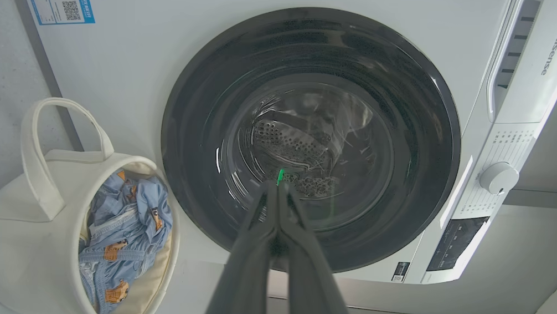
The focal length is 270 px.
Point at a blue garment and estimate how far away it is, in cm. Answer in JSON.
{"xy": [129, 210], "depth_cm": 44.1}
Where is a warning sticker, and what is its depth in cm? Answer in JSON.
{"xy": [60, 3], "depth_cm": 39.4}
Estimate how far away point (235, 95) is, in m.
0.427
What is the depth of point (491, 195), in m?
0.500
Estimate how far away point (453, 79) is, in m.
0.399
